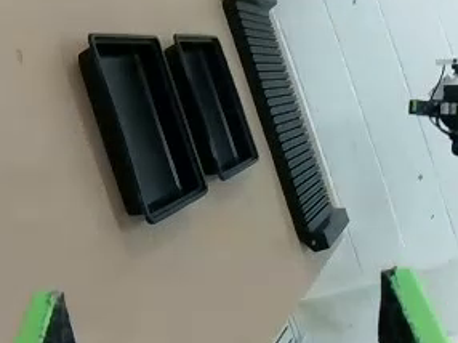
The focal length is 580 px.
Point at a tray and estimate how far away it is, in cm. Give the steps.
Position in the image: (127, 80)
Endpoints: (113, 35), (171, 214)
Span in the image = √((171 − 113)² + (214 − 35)²) = 188 px
Actual span ≈ 19.1 cm
Depth = focal length × actual span ÷ span in the image = 580 × 19.1 ÷ 188 = 58.9 cm
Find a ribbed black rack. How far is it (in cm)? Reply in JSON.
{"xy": [249, 2], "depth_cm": 101.0}
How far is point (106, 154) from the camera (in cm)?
54.8
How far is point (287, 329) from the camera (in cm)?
112.9
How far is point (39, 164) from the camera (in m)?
0.458
